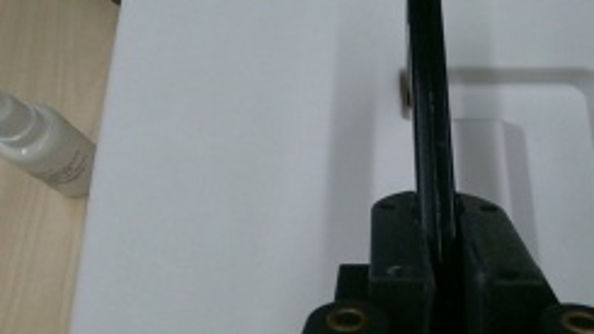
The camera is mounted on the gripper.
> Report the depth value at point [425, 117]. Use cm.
roughly 10.0 cm
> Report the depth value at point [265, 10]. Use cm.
roughly 15.8 cm
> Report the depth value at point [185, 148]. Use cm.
roughly 13.7 cm
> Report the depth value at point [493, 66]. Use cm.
roughly 14.6 cm
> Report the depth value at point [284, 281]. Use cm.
roughly 11.7 cm
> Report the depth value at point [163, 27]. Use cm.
roughly 15.9 cm
